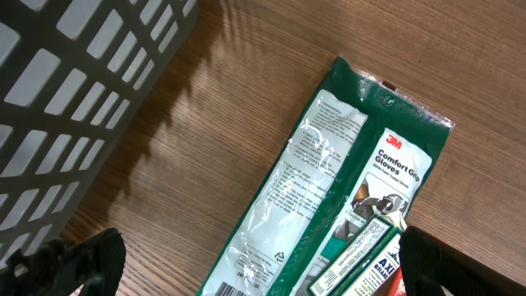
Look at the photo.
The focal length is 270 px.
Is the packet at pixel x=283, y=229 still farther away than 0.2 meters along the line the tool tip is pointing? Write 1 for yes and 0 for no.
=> 0
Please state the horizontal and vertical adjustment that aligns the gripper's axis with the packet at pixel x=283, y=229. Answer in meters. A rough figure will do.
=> 0.02 meters to the right and 0.09 meters down
